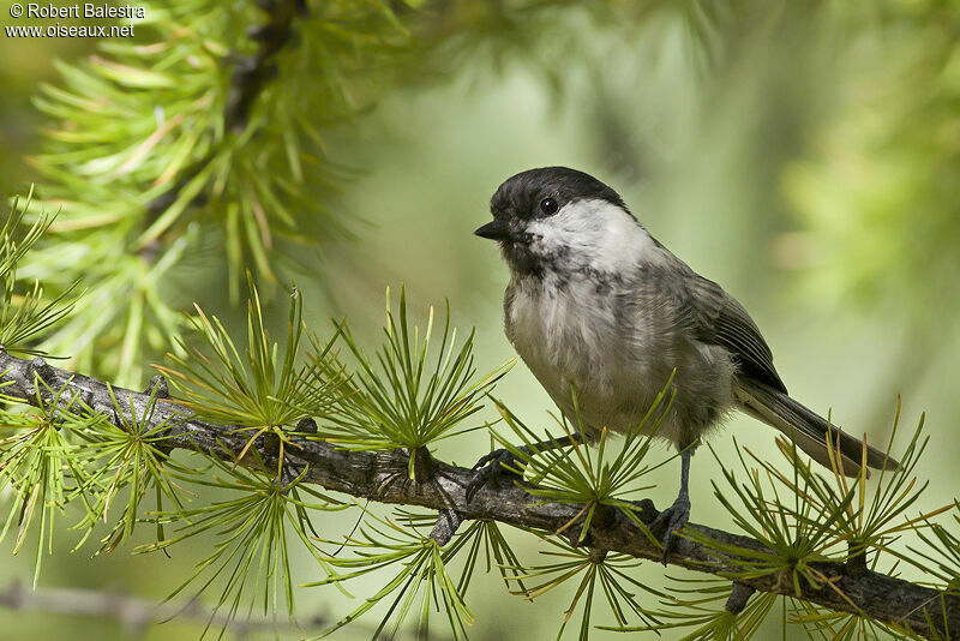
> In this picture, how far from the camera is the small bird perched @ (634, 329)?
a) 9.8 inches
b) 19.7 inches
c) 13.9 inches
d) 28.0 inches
a)
